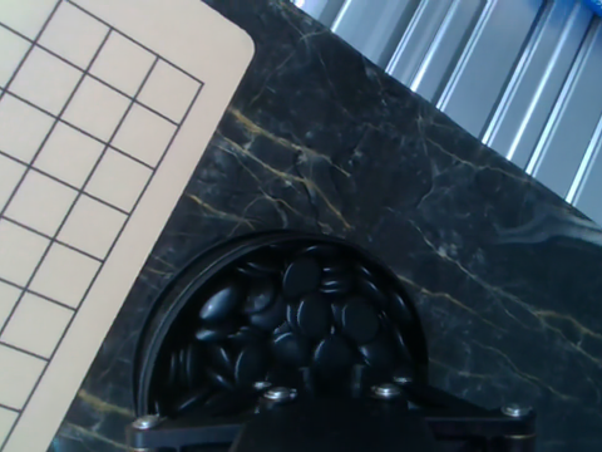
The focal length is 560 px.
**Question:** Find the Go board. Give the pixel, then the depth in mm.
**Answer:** (52,188), 257 mm

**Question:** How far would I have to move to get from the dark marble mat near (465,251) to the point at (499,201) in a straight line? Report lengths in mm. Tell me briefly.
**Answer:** Straight-line distance, the dark marble mat near (465,251) to the point at (499,201): 40 mm.

